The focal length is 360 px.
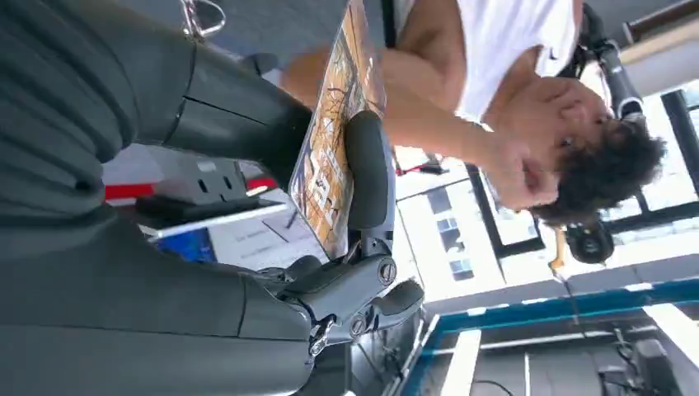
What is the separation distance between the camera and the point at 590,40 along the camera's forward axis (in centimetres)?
157.2
